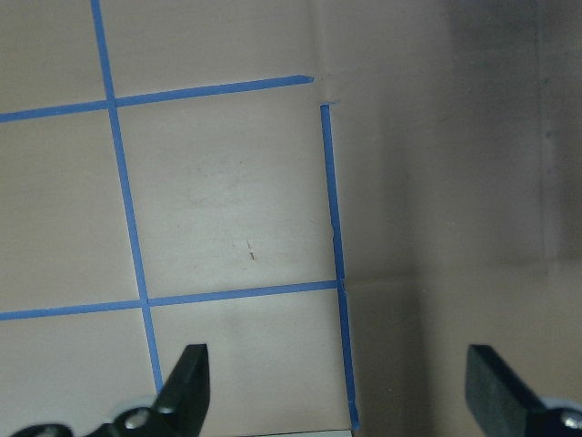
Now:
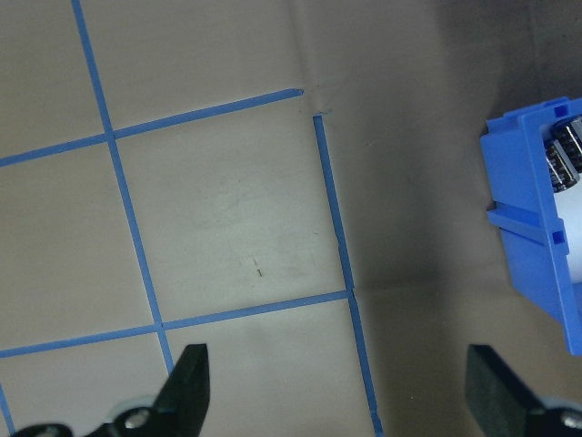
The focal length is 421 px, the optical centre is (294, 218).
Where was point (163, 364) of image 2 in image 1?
[145, 341]
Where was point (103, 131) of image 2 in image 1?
[104, 98]
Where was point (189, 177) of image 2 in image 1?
[190, 154]
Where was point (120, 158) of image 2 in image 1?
[120, 128]
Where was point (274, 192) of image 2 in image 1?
[274, 177]
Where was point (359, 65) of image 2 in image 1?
[371, 59]
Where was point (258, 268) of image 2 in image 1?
[251, 251]
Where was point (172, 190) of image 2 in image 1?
[171, 165]
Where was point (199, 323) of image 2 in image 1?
[186, 302]
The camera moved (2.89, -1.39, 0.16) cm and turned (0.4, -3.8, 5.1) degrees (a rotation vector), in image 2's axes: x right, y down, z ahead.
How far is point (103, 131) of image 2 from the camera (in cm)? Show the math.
Same point in image 1: (104, 98)
Lens distortion: small
With the camera's turn undone = (104, 98) rotated by (-0.4, 3.8, -5.1) degrees = (128, 120)
Shift in x = 128 - 103 = 25 px
Pixels from centre = 128 - 294 = -166 px
Depth = (focal length * move right - pixels from centre * move ahead) / shift = (421 * 2.89 - (-166) * 0.16) / 25 = (1216.69 - (-26.56)) / 25 = 1243.25 / 25 = 49.7 cm
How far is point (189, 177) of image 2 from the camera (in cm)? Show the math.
Same point in image 1: (190, 154)
Lens distortion: small
With the camera's turn undone = (190, 154) rotated by (-0.4, 3.8, -5.1) degrees = (214, 166)
Shift in x = 214 - 189 = 25 px
Pixels from centre = 214 - 294 = -80 px
Depth = (focal length * move right - pixels from centre * move ahead) / shift = (421 * 2.89 - (-80) * 0.16) / 25 = (1216.69 - (-12.8)) / 25 = 1229.49 / 25 = 49.2 cm
